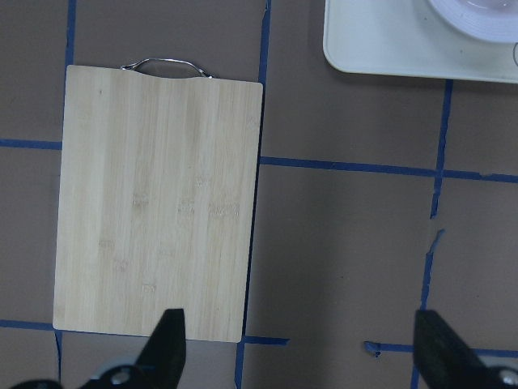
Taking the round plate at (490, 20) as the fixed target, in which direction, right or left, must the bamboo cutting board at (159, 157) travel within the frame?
right

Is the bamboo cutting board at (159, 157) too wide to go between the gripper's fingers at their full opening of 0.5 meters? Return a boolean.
false

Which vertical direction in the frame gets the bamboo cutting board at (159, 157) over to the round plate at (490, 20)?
up

